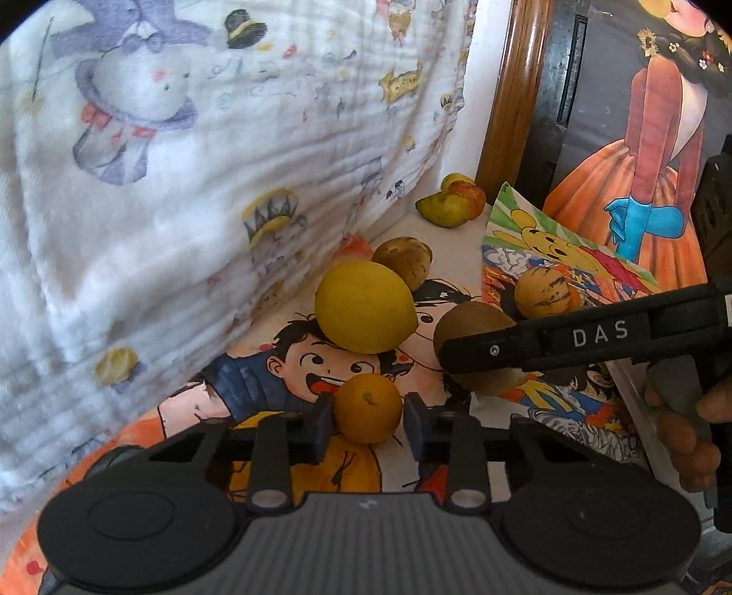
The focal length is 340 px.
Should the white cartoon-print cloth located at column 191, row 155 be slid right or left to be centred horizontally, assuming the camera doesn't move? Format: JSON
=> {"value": "right"}
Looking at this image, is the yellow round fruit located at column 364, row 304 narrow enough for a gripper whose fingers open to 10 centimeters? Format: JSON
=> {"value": true}
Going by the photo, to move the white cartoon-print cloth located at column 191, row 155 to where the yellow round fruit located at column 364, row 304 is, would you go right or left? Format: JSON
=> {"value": "right"}
